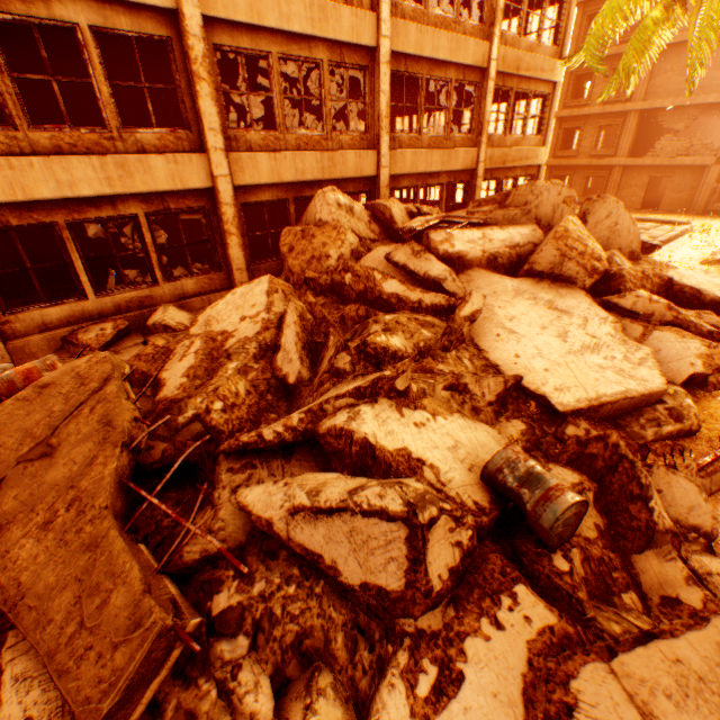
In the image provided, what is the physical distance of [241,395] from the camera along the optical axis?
4344mm

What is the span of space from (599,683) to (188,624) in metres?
2.76

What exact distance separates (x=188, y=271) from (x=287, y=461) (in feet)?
30.3

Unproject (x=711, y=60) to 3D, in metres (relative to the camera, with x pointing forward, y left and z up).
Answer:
(20.19, -19.71, 16.81)

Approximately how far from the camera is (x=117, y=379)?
163 inches

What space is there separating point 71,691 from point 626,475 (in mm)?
5160

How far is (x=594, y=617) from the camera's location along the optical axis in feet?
9.58

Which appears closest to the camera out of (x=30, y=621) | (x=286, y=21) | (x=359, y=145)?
(x=30, y=621)

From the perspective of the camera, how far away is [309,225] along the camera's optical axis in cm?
873

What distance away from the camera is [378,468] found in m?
3.36

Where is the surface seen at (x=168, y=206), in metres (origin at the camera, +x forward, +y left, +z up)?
(7.88, 4.20, 3.36)

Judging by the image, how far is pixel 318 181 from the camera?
991 cm

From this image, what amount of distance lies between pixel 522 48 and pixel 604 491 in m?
15.9

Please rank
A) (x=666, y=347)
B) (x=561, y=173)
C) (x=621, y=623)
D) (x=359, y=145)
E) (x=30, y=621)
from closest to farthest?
(x=30, y=621), (x=621, y=623), (x=666, y=347), (x=359, y=145), (x=561, y=173)

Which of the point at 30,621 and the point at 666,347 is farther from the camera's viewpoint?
the point at 666,347

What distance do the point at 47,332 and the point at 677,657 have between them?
1004 centimetres

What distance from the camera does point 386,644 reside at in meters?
2.95

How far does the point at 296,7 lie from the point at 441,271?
6.74m

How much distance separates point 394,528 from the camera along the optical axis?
271 centimetres

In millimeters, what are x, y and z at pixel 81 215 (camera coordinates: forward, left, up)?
(7016, 5426, 2817)

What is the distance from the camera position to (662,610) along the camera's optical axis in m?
3.42

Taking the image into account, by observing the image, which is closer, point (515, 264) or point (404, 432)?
point (404, 432)

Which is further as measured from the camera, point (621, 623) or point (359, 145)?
point (359, 145)
